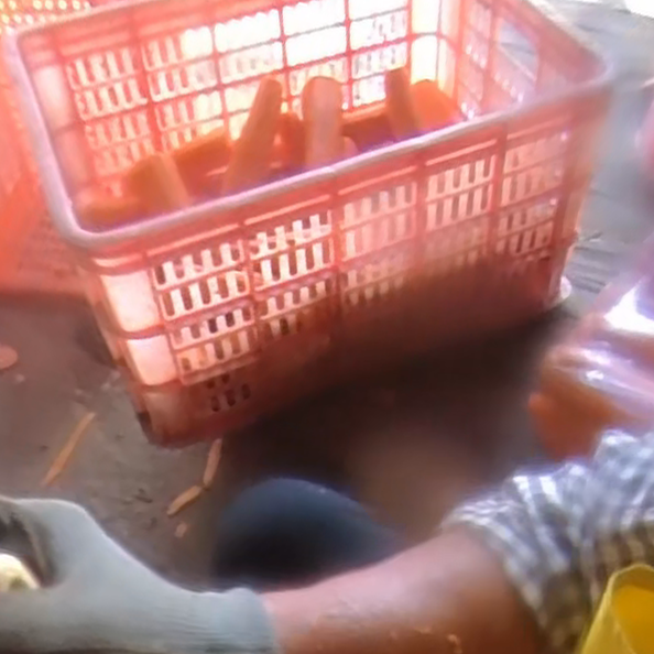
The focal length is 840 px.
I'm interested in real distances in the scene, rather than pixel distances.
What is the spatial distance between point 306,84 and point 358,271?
0.32 meters

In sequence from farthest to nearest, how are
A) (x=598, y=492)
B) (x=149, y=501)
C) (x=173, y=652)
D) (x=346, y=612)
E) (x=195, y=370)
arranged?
(x=149, y=501) → (x=195, y=370) → (x=598, y=492) → (x=346, y=612) → (x=173, y=652)

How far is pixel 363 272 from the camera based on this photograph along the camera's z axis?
2.512ft

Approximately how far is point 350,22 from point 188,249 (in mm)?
426

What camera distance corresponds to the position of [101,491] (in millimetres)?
1071

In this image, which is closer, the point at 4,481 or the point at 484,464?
the point at 484,464

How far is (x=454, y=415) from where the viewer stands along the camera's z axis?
3.077 feet

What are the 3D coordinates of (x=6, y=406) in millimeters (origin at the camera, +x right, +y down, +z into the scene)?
(-447, 111, 1176)

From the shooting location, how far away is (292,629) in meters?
0.29

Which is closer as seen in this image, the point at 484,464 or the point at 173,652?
the point at 173,652

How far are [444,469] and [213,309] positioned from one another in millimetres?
386

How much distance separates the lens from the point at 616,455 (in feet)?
1.13

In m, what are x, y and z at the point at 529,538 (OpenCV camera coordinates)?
(0.086, 0.090, 0.350)

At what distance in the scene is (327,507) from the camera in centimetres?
53.1

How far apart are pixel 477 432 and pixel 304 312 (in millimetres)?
306

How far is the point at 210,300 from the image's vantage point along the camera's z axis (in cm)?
71.6

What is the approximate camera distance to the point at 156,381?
2.520ft

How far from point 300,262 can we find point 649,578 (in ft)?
1.62

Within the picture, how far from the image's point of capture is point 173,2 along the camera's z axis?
838mm

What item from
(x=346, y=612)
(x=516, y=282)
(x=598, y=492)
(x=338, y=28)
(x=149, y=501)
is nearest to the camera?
(x=346, y=612)

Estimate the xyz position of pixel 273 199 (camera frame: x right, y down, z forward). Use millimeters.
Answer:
(-42, -99, 661)

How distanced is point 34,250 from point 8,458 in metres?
0.34

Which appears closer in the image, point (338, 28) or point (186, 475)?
point (338, 28)
